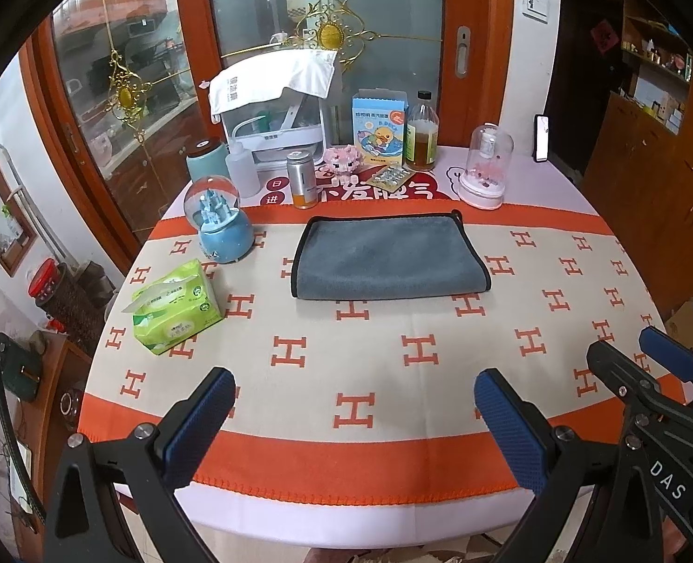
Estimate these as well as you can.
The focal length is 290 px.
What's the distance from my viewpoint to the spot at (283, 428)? 30.4 cm
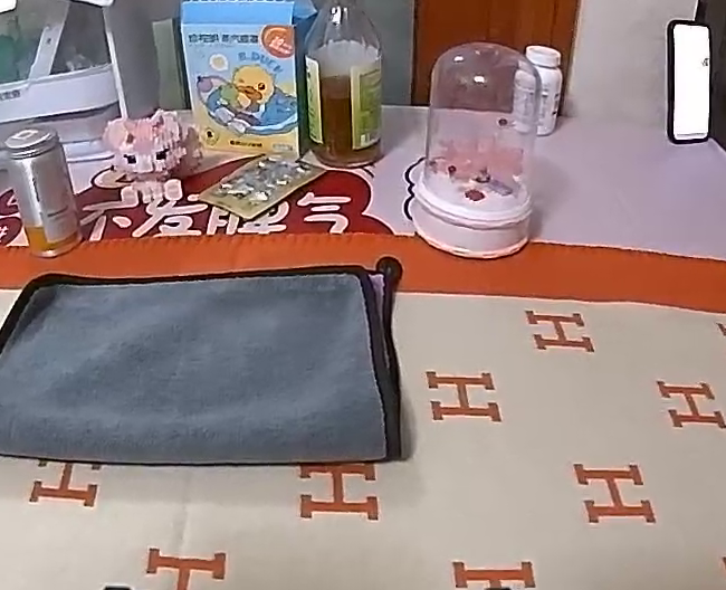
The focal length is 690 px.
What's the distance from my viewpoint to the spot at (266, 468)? 40.3 cm
